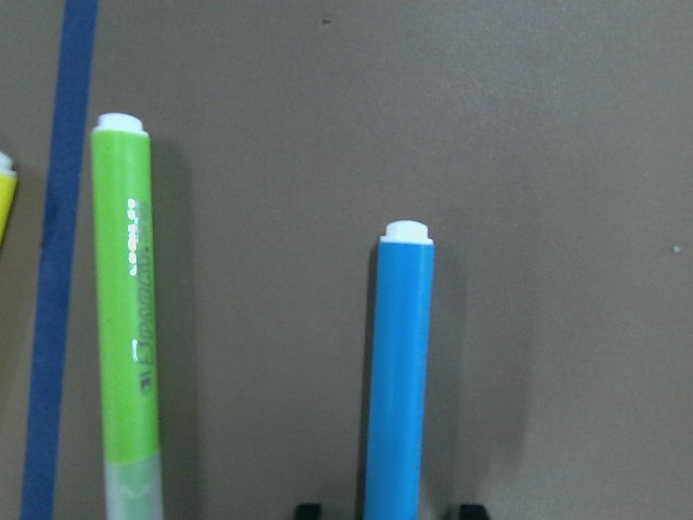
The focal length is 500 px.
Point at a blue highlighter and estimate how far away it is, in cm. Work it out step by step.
Pixel: (405, 249)
Opposite edges: (373, 369), (425, 372)
Size in pixels = √((425 - 373)² + (372 - 369)²) = 52 px
True size ≈ 1.5 cm
Depth = focal length × true size / size in pixels = 500 × 1.5 / 52 = 14.4 cm
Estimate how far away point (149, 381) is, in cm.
14.3
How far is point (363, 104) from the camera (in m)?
0.15
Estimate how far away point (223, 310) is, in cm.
15.2
